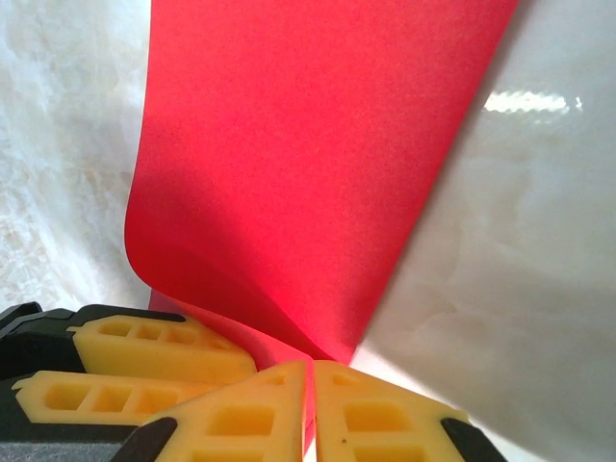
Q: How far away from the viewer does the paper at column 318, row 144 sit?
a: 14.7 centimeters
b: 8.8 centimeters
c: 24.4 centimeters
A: b
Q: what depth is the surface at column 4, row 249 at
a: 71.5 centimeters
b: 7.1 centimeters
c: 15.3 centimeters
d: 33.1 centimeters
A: d
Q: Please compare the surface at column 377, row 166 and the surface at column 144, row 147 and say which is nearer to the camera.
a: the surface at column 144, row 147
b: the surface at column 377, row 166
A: b
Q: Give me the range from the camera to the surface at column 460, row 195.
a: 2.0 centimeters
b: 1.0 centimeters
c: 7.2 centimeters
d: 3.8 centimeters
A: c
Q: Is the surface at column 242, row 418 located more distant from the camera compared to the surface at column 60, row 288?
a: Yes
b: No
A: b
